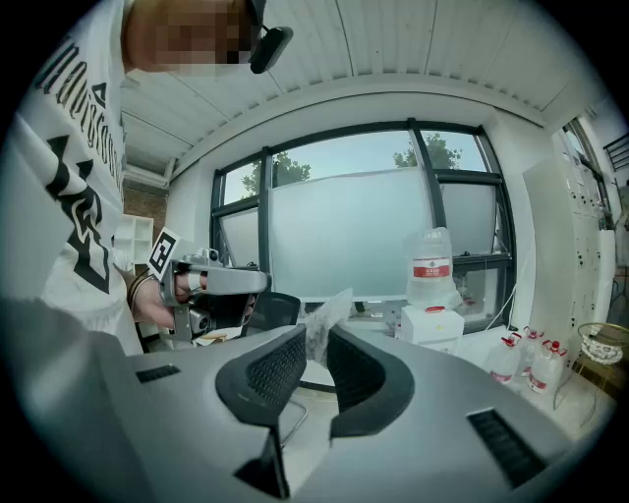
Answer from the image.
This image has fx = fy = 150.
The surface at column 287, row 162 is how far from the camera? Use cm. ~156.7 centimetres
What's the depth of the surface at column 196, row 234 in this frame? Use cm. ~156.3 centimetres
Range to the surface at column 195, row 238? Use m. ~1.549 metres
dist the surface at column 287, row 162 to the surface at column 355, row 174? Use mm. ~814 millimetres
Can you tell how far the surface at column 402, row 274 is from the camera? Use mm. ~1236 millimetres
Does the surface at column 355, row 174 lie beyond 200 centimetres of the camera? No
